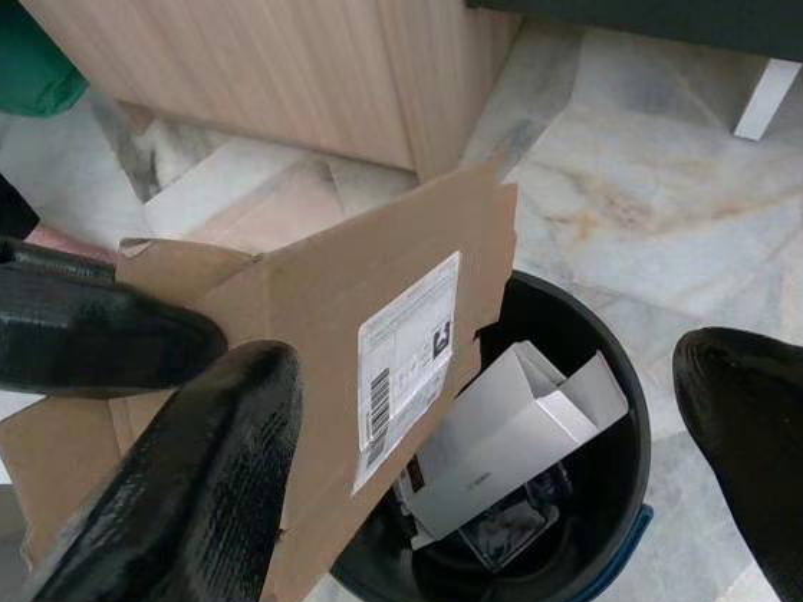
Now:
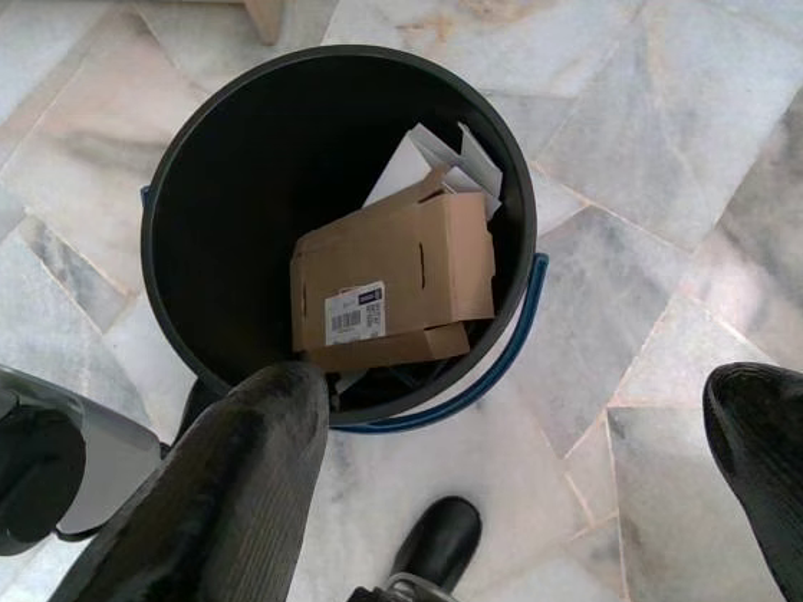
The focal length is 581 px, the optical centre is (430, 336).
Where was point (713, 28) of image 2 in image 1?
out of view
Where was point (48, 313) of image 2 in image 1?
hidden
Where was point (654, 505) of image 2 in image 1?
out of view
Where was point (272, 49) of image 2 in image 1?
hidden
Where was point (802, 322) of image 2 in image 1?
out of view
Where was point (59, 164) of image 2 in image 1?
hidden
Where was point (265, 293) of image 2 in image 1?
hidden
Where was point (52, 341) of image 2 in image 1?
hidden
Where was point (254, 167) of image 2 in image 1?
hidden
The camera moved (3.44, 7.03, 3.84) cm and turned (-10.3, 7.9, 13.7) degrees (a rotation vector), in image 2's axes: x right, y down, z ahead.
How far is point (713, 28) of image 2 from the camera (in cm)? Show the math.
In image 1: out of view, so can't triangulate
Depth ≈ 72.5 cm
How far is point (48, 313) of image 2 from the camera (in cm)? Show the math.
In image 1: hidden, so can't triangulate
Depth ≈ 72.3 cm
